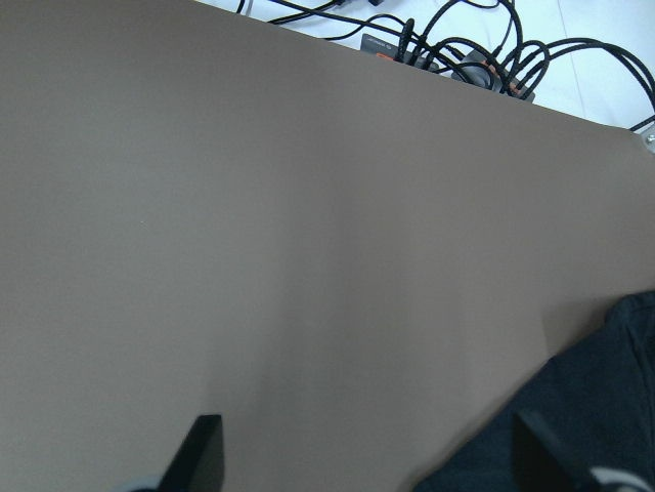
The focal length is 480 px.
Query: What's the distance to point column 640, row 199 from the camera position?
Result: ~398 mm
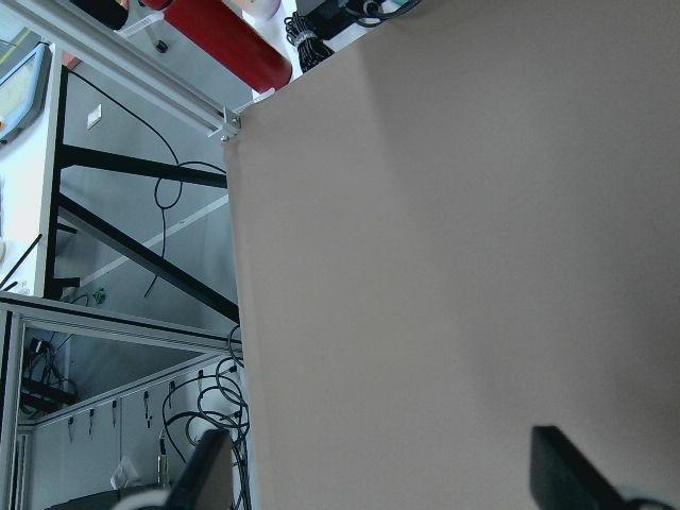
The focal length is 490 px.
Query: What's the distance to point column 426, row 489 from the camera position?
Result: ~363 mm
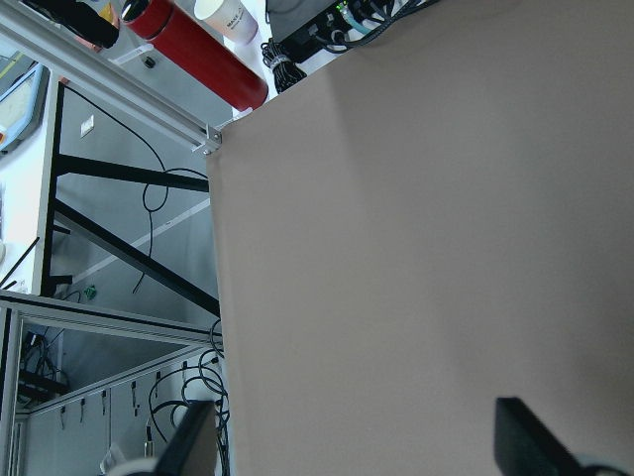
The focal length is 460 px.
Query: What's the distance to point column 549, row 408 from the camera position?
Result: ~327 mm
